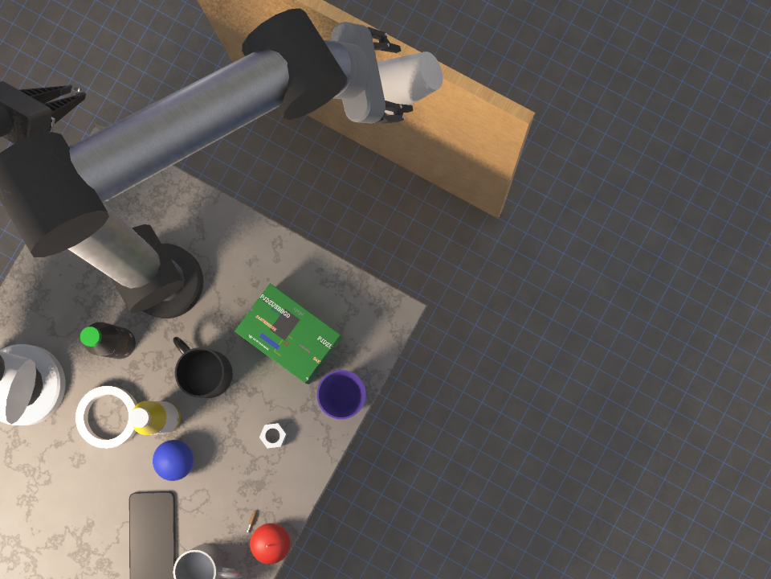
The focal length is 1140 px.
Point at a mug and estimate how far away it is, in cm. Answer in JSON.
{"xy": [203, 564], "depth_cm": 188.4}
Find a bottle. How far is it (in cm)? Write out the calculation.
Position in the image: (108, 340)
Edges: (104, 356), (111, 324)
Apparent size = √((111 - 104)² + (356 - 324)²) = 33 px
Actual size ≈ 5.2 cm
Distance = focal length × actual size / apparent size = 1140 × 5.2 / 33 = 179.6 cm
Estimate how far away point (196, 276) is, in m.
1.906
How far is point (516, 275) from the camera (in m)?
2.587
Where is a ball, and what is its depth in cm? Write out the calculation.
Position in the image: (173, 460)
Edges: (152, 460), (193, 460)
Apparent size = 193 - 152 = 41 px
Actual size ≈ 6.4 cm
Distance = focal length × actual size / apparent size = 1140 × 6.4 / 41 = 178.0 cm
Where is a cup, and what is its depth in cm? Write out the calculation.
Position in the image: (340, 394)
Edges: (323, 411), (358, 377)
Apparent size = √((358 - 323)² + (411 - 377)²) = 49 px
Actual size ≈ 8.0 cm
Distance = focal length × actual size / apparent size = 1140 × 8.0 / 49 = 186.1 cm
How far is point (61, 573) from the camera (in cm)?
189.6
